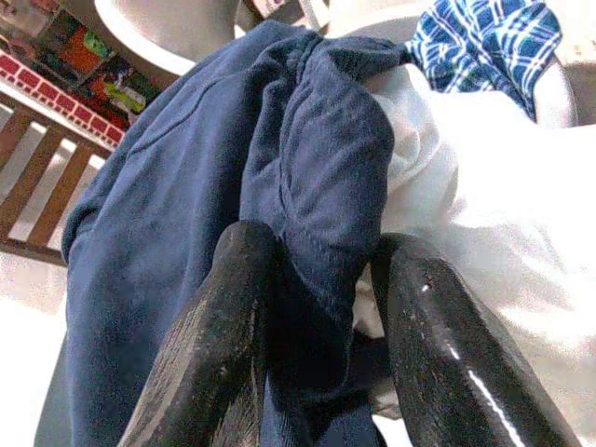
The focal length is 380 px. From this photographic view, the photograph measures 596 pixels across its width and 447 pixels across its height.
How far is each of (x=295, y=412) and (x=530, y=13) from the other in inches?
9.35

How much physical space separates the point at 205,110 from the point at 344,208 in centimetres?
9.9

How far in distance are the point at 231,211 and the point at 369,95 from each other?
2.37 inches

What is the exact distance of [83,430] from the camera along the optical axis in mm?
123

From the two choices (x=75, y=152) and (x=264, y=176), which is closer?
(x=264, y=176)

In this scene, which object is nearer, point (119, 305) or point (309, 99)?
point (309, 99)

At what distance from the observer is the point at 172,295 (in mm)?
132

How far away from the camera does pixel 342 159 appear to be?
0.274 ft

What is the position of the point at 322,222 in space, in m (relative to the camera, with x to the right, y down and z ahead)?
(0.005, 0.000, 0.082)

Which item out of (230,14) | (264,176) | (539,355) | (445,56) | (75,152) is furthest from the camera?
(75,152)

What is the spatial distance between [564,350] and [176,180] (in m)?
0.140

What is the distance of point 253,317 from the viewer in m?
0.065

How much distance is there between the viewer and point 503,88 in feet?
0.690

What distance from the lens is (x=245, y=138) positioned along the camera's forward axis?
139 mm

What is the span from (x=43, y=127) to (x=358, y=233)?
1.165 meters

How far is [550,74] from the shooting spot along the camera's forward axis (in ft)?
0.620

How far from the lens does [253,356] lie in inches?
2.46

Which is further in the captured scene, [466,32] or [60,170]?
[60,170]

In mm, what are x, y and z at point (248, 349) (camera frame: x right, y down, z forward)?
(-8, 20, 60)

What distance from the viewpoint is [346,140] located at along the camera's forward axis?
0.284 ft

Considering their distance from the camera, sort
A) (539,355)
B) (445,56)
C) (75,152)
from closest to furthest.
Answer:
(539,355), (445,56), (75,152)

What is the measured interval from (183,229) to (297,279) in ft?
0.229

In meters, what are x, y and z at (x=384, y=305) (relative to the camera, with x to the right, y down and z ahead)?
(0.018, 0.018, 0.081)
